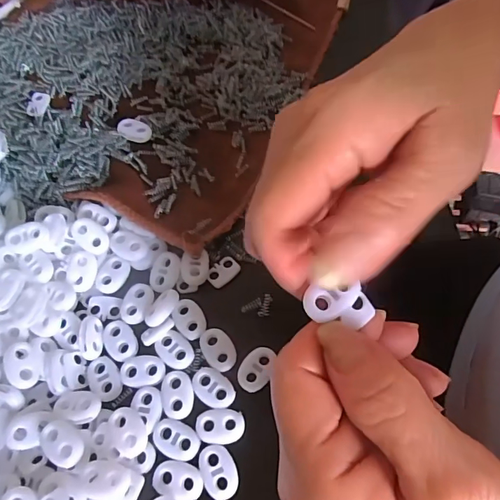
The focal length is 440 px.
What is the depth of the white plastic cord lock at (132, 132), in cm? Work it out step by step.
Edge pixels: (118, 123), (151, 137)
Physical size: about 2.3 cm
Apparent size = sqrt((151 - 118)^2 + (137 - 123)^2) = 36 px
Distance from the camera = focal length * physical size / apparent size = 440 * 2.3 / 36 = 28.1 cm
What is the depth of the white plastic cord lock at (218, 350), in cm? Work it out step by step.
Edge pixels: (206, 329), (230, 369)
Physical size: about 2.3 cm
Apparent size = sqrt((230 - 206)^2 + (369 - 329)^2) = 47 px
Distance from the camera = focal length * physical size / apparent size = 440 * 2.3 / 47 = 21.5 cm
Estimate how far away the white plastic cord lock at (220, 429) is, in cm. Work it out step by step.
Edge pixels: (195, 427), (245, 427)
Physical size: about 2.3 cm
Apparent size = 245 - 195 = 50 px
Distance from the camera = focal length * physical size / apparent size = 440 * 2.3 / 50 = 20.2 cm
